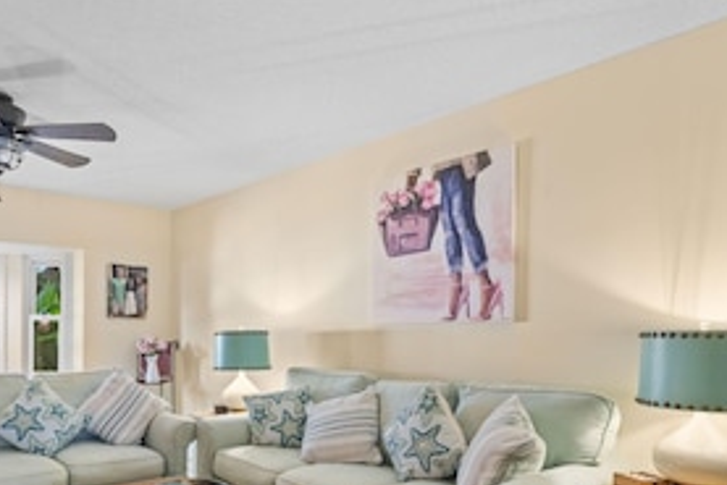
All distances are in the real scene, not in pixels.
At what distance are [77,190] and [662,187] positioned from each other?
398cm

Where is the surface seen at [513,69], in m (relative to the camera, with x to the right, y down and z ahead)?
(0.61, -0.75, 3.05)

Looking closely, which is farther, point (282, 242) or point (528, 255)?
point (282, 242)

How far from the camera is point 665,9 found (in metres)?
2.63

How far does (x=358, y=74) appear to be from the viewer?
9.74 feet

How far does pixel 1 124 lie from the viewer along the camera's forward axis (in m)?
2.45

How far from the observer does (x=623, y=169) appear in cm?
294

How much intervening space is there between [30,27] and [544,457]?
105 inches

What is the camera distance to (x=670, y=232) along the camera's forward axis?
2.77m

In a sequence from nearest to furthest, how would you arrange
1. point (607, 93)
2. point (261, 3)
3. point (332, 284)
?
point (261, 3), point (607, 93), point (332, 284)

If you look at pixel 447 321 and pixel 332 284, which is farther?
pixel 332 284

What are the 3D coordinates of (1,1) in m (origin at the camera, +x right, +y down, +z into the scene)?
(-1.33, -0.86, 2.04)

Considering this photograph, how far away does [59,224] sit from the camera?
464cm

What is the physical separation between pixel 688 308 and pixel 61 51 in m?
2.79

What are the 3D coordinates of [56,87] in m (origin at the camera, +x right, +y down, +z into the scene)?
(-1.52, -0.74, 2.74)

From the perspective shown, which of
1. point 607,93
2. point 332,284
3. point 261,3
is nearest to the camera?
point 261,3

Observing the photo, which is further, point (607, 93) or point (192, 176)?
point (192, 176)

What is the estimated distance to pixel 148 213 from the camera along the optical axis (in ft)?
17.5

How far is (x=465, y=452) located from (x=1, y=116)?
2.52m

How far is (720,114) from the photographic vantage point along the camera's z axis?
8.94 ft

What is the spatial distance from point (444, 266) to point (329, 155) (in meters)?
1.23

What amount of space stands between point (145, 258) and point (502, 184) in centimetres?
340

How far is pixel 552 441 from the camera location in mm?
2569
